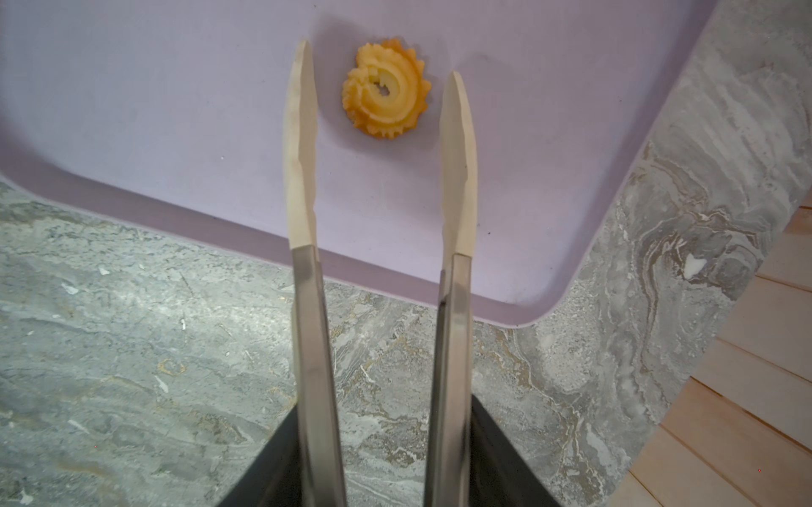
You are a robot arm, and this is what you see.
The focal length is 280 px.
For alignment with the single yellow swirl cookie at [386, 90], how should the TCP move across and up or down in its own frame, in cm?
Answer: It's 0.7 cm left and 9.1 cm up in the gripper's frame.
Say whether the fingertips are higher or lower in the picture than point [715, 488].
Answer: In the picture, the fingertips appear higher than point [715, 488].
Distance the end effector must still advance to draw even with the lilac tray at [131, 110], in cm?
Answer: 7.6 cm more.
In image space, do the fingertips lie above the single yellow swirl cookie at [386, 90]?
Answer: No.
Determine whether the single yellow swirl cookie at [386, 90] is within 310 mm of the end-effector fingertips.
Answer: yes
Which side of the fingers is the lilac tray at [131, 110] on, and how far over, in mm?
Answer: It's 121 mm left.
